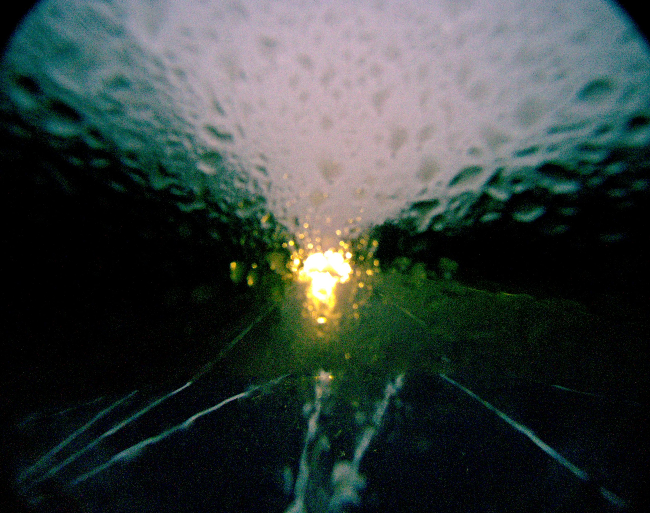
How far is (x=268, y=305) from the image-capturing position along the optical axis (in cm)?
822

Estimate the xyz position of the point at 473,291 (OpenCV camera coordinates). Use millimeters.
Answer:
(6227, 1391, 9688)

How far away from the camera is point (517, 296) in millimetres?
8299

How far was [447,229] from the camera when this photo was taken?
70.5 ft

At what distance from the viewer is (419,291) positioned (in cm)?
1029

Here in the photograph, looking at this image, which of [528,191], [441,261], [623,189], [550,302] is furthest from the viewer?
[441,261]

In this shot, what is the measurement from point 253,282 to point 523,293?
644 inches

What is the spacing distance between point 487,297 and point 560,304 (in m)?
1.88

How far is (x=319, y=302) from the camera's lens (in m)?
8.24

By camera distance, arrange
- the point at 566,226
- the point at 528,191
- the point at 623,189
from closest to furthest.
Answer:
the point at 623,189, the point at 566,226, the point at 528,191

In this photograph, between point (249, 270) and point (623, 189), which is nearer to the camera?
point (623, 189)

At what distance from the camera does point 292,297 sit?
31.9ft

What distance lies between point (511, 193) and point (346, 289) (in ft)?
39.8

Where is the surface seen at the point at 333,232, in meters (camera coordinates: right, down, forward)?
(0.10, -0.38, 3.25)

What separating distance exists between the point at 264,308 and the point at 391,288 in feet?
22.0

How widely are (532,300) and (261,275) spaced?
2255 centimetres

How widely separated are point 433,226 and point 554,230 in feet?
44.0

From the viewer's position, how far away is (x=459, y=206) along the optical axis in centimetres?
2014

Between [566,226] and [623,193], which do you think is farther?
[566,226]

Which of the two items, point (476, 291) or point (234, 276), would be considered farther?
point (234, 276)

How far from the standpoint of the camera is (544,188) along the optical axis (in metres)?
12.5

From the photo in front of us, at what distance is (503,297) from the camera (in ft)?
27.5

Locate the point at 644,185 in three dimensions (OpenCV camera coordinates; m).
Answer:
(11.20, -2.58, 8.02)
